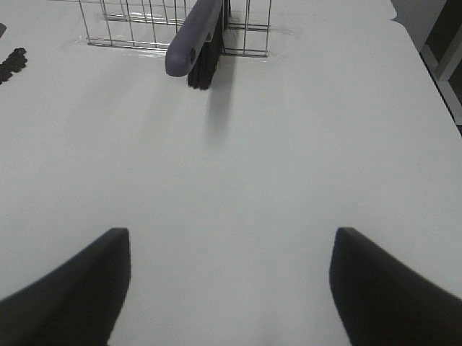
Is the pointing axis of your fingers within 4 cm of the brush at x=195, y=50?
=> No.
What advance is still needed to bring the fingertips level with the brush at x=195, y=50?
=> The gripper's remaining advance to be level with the brush at x=195, y=50 is 30.1 cm.
